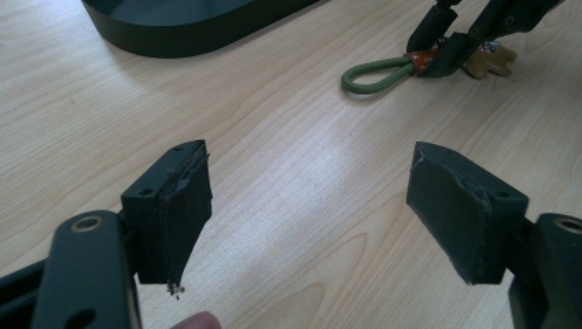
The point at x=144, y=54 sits 23.7 centimeters from the camera.
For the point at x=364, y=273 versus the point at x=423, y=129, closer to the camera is the point at x=364, y=273.
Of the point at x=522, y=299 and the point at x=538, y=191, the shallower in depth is the point at x=522, y=299.
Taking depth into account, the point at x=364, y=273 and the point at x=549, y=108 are 21.5 centimeters apart.
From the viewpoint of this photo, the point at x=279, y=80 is 23.7 centimeters away.
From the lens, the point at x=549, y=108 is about 24.2 centimeters away.
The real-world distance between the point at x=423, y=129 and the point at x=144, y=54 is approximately 22.5 centimeters.
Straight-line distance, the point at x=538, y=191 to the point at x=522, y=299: 18.0 centimeters.
